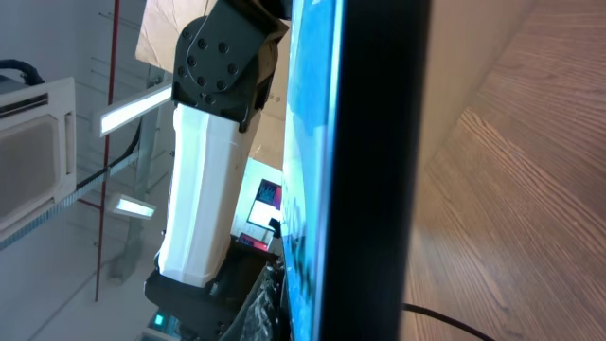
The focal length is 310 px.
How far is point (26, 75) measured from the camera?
2.086m

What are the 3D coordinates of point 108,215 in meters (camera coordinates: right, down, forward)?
(-2.469, 0.599, 3.925)

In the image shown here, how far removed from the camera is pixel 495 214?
510mm

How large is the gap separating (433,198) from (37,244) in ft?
13.334

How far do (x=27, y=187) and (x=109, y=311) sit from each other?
2.807 metres

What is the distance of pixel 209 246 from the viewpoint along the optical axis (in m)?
0.289

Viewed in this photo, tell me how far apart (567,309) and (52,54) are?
350.4 cm

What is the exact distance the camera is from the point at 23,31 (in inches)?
92.80

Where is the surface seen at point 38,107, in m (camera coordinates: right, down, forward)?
(-1.619, -0.380, 1.880)

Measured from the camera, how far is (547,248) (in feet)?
1.297

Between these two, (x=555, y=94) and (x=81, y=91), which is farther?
(x=81, y=91)

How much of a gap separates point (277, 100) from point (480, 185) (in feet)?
1.696

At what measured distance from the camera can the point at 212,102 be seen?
23.0cm

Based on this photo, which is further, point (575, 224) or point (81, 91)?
point (81, 91)

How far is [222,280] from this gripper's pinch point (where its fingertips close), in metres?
0.252

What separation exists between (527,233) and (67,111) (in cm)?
258.0

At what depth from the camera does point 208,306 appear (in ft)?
0.989

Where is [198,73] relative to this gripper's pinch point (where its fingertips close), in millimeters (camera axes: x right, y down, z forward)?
(-72, -103, 124)

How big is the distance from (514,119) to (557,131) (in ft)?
0.369

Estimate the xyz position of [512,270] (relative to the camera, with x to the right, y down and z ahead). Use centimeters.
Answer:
(30.2, 14.4, 43.2)

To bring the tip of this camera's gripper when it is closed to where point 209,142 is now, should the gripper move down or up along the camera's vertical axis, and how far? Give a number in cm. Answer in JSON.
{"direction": "up", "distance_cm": 5.6}

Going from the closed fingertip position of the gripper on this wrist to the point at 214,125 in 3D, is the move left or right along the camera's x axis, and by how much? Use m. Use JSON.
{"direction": "left", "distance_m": 0.066}

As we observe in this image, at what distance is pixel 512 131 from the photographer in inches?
21.94

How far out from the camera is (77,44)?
108.99 inches

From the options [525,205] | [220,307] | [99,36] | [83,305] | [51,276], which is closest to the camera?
[220,307]

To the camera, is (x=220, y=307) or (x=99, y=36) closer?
(x=220, y=307)

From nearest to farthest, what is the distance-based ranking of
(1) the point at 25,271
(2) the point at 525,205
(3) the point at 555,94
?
(2) the point at 525,205, (3) the point at 555,94, (1) the point at 25,271
